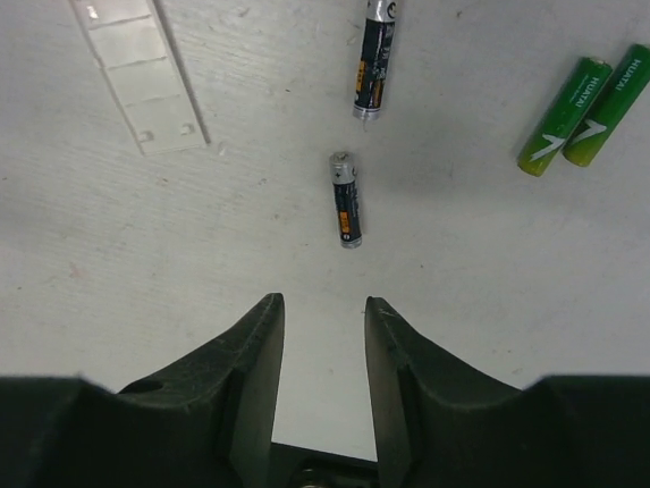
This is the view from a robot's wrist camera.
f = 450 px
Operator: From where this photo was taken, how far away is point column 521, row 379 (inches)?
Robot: 10.3 inches
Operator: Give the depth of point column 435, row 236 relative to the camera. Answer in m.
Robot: 0.201 metres
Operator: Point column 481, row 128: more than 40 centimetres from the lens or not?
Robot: No
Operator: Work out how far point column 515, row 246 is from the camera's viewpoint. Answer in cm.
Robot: 20.2 centimetres
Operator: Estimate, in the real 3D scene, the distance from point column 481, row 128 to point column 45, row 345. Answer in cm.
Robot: 26.4 centimetres
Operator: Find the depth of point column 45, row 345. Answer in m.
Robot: 0.262 metres
